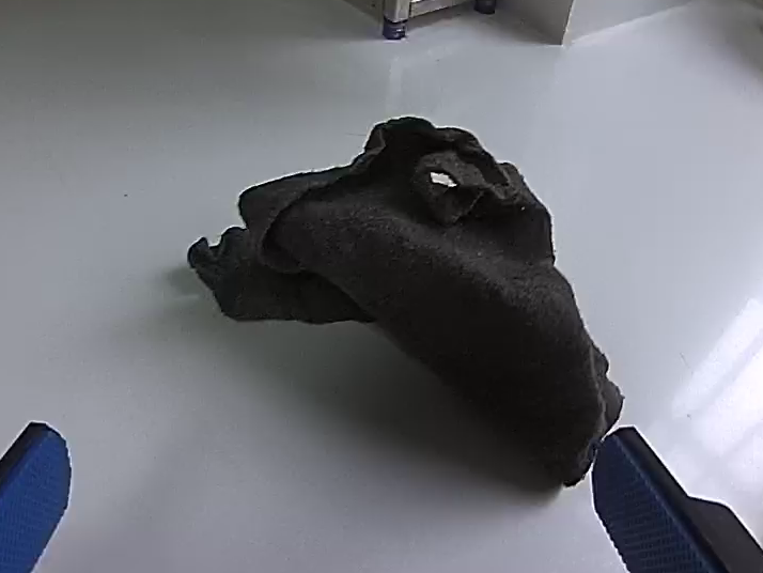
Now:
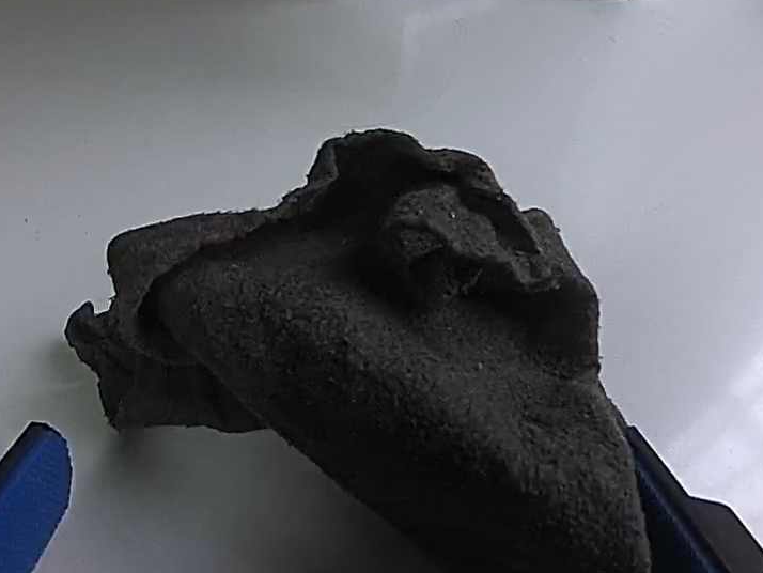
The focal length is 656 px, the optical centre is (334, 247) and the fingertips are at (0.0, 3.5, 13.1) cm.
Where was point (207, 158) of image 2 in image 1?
[259, 156]
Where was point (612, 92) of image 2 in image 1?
[552, 113]
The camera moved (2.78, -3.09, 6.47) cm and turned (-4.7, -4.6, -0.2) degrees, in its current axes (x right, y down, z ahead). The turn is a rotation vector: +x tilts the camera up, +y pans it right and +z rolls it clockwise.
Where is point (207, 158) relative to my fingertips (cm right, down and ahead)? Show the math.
Match in image 1: (259, 156)
Lens distortion: small
With the camera's turn undone = (259, 156) rotated by (4.7, 4.6, 0.2) degrees = (312, 101)
Shift in x = 312 - 207 = 105 px
Pixels from centre = 312 - 334 = -22 px
Depth = (focal length * move right - pixels from centre * move ahead) / shift = (656 * 2.78 - (-22) * 6.47) / 105 = (1823.68 - (-142.34)) / 105 = 1966.02 / 105 = 18.7 cm
Right of the camera = (x - centre x) * depth / focal length = (207 - 334) * 18.7 / 656 = -3.6 cm
Down from the camera = (y - centre y) * depth / focal length = (158 - 247) * 18.7 / 656 = -2.5 cm
From the fingertips = (right, down, depth) - fingertips = (-3.6, -2.5, 18.7) - (0.0, 3.5, 13.1) = (-3.6, -6.0, 5.6) cm
Between the fingers? no
